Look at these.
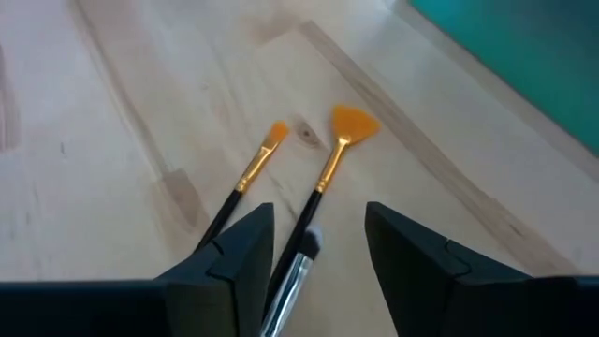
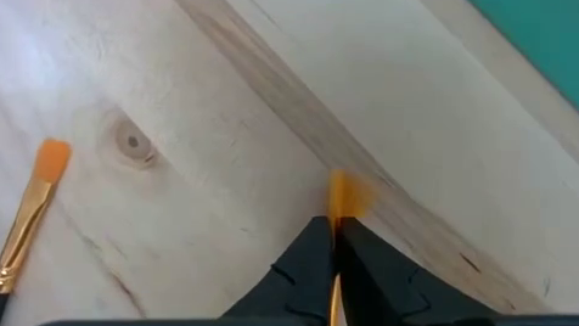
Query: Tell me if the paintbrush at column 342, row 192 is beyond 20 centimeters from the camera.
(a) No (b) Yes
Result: (a)
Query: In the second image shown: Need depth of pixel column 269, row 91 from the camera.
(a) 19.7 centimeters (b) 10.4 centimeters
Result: (b)
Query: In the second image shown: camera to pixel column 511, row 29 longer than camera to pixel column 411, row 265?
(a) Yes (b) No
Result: (a)
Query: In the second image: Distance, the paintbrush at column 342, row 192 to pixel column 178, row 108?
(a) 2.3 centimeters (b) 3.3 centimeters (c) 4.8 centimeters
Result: (c)
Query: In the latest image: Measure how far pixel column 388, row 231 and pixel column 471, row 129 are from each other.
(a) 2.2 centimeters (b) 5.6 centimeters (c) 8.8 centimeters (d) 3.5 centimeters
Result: (d)
